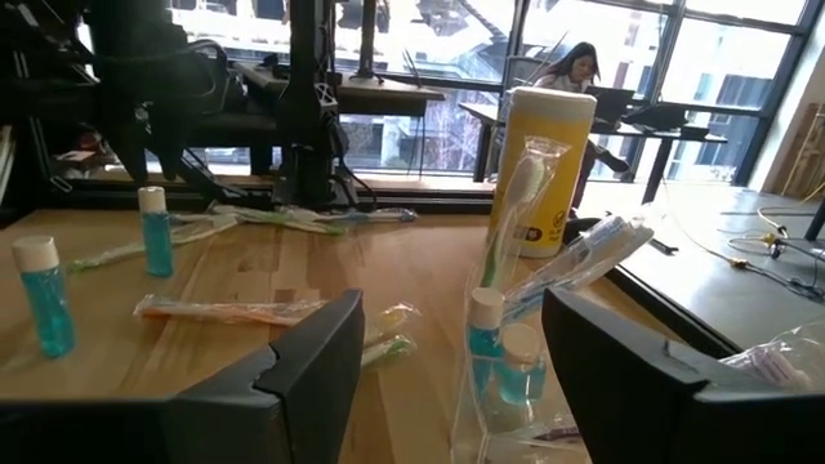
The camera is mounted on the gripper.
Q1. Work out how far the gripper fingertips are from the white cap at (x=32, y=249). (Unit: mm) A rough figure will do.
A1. approximately 336 mm

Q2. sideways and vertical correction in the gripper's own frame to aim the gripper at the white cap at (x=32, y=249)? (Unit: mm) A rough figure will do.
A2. 284 mm left / 58 mm down

